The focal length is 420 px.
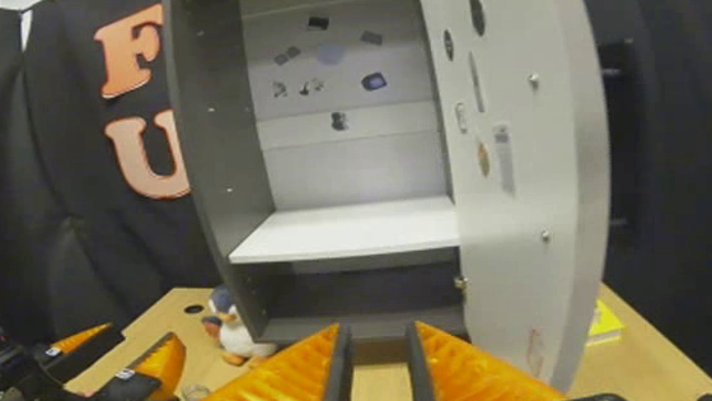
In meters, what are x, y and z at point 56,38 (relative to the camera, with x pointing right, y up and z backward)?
(-0.747, 0.429, -0.720)

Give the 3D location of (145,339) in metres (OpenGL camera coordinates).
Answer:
(-0.386, -0.294, -0.636)

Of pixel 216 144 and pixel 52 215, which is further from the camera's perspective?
pixel 52 215

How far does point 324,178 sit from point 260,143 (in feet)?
0.345

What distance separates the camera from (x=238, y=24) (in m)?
0.472

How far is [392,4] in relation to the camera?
47.9 cm

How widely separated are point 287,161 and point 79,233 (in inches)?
25.17

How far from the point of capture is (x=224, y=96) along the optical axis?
17.42 inches

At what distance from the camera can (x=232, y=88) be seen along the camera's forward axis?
0.463 meters

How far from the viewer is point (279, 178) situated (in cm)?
55.9

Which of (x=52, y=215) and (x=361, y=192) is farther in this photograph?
(x=52, y=215)

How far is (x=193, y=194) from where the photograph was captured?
38.2 centimetres

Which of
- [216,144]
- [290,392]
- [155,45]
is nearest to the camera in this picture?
[290,392]

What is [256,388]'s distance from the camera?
0.097 metres

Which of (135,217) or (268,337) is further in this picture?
(135,217)

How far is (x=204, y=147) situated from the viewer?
393 mm

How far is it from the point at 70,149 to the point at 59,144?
3.7 centimetres

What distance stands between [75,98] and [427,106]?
80.1 centimetres

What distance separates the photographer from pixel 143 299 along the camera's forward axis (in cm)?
87.2

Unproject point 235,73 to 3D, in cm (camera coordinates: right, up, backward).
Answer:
(-15.4, 18.0, -47.4)

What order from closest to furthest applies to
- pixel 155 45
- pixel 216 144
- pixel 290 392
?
pixel 290 392
pixel 216 144
pixel 155 45

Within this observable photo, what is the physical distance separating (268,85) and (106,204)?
0.580 m

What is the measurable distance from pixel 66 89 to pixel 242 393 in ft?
3.241
